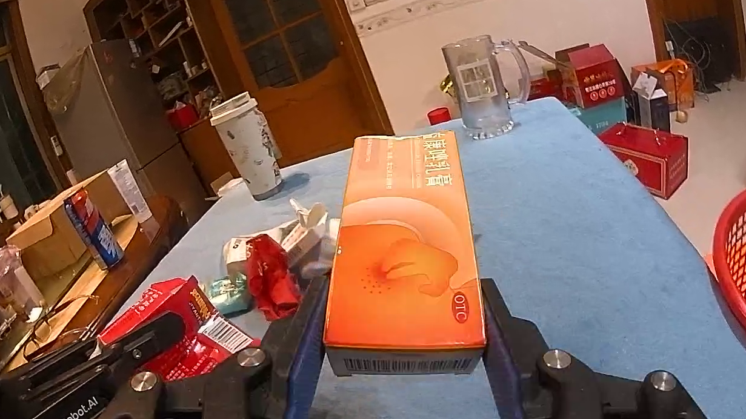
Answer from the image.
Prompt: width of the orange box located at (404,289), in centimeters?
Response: roughly 4.4cm

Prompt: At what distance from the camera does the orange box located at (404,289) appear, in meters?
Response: roughly 0.106m

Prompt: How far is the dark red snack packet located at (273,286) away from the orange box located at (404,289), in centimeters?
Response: roughly 25.5cm

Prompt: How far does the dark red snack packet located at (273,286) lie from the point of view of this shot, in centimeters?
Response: roughly 32.4cm

